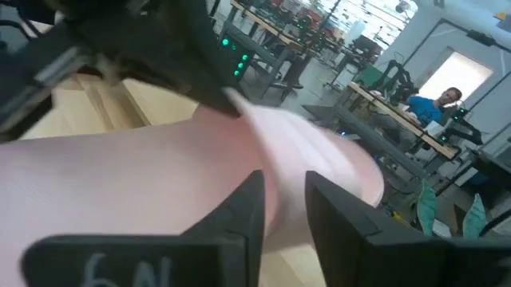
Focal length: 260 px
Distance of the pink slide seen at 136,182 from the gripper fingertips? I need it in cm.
8.9
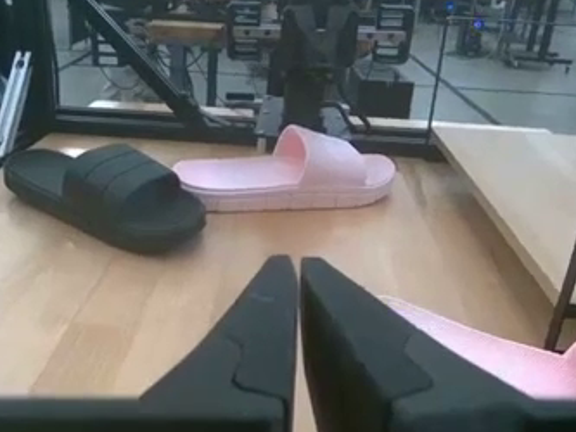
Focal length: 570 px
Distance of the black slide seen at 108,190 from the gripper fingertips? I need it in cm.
39.0
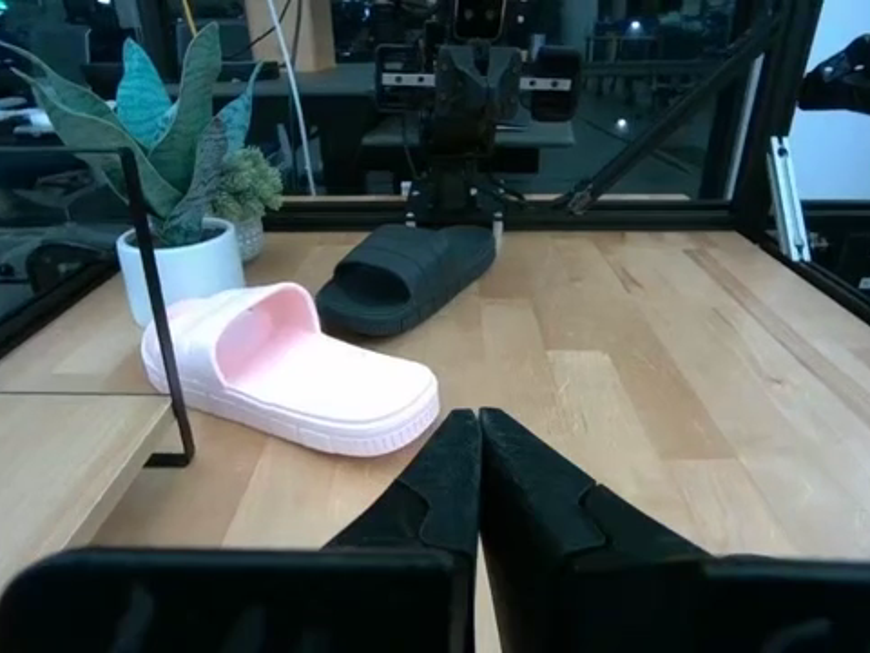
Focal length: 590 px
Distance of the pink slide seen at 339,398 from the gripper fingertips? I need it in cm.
25.8
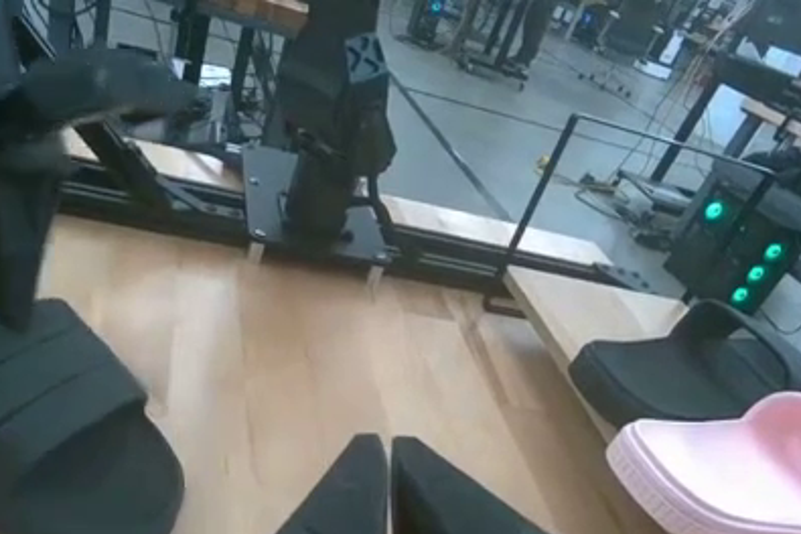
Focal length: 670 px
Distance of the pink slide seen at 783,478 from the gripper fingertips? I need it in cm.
37.6
